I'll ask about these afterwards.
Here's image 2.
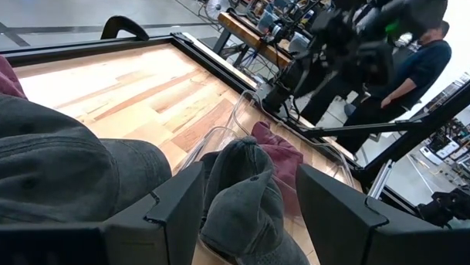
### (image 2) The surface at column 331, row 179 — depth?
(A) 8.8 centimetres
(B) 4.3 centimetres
(A)

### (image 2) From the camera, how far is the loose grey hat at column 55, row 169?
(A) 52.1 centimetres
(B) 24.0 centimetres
(B)

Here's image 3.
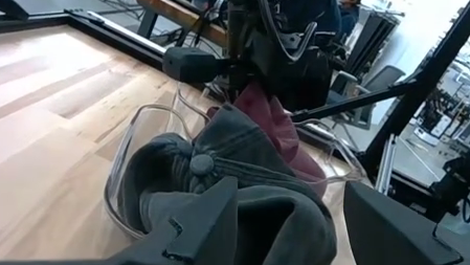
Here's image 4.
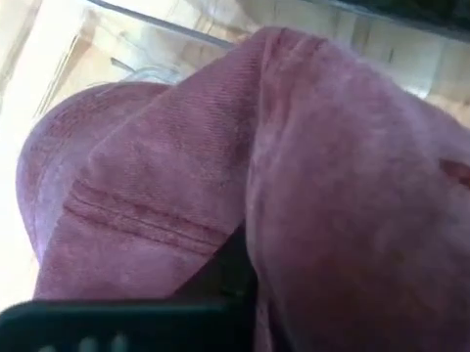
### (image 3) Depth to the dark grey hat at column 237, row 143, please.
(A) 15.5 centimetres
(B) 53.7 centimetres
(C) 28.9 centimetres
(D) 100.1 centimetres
(C)

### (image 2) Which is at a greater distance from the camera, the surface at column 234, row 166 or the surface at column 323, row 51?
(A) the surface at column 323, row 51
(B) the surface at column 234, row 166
(A)

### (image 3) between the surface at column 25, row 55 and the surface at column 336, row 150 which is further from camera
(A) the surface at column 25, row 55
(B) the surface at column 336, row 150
(B)

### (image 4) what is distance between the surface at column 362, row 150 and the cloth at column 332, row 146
0.7 centimetres

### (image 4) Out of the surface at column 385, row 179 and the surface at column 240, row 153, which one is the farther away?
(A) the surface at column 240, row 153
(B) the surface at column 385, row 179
(A)

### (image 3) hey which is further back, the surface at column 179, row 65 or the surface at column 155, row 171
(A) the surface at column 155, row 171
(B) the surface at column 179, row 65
(B)

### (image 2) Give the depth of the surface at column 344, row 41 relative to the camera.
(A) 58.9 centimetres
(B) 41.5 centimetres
(B)

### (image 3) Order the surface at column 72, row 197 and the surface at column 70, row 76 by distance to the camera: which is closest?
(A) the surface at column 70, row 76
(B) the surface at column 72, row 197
(B)

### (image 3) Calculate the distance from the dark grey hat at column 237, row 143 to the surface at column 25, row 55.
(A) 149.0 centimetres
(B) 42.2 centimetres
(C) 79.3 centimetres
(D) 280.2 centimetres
(B)

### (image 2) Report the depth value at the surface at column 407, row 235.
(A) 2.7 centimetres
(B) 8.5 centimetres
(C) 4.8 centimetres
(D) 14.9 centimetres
(C)

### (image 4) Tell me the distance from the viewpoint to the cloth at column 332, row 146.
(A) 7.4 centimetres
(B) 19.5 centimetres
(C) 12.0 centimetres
(A)

